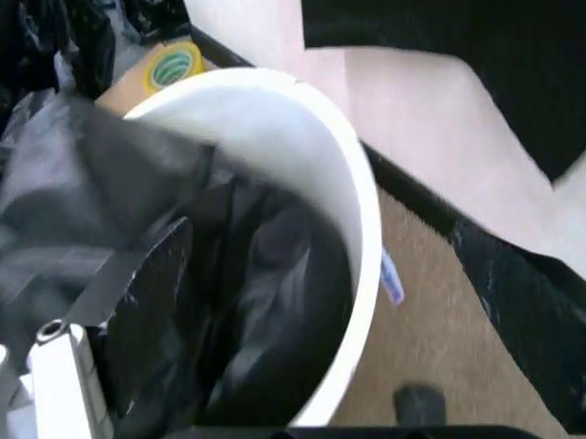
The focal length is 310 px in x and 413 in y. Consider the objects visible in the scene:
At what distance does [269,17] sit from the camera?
0.49 meters

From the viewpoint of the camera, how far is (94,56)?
742 millimetres

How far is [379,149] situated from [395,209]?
0.08m

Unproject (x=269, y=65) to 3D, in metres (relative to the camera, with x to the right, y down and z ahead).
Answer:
(-0.043, -0.215, 0.567)

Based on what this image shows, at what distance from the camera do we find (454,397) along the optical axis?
37.5cm

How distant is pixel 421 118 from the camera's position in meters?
0.38

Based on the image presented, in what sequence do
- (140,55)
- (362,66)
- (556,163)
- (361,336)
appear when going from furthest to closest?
(140,55) → (362,66) → (556,163) → (361,336)

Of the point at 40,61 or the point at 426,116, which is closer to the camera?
the point at 426,116

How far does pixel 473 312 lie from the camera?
1.346 ft

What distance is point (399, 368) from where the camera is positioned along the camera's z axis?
39.9cm

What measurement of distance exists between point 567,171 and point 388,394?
0.27 m

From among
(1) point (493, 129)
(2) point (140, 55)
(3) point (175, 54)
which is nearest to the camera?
(1) point (493, 129)

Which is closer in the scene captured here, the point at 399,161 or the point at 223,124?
the point at 223,124

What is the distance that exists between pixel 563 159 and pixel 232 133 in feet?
0.86

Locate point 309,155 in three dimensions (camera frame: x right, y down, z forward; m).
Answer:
(0.015, -0.040, 0.256)

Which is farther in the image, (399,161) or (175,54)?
(175,54)

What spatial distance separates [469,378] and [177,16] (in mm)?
855

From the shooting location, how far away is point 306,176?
27.0cm

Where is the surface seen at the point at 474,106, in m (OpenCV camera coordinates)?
(0.189, -0.088, 0.319)

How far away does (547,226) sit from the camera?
325mm

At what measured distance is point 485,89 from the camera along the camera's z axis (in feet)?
0.91

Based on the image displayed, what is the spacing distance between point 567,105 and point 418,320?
26.5cm

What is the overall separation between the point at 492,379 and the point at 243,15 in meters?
0.56
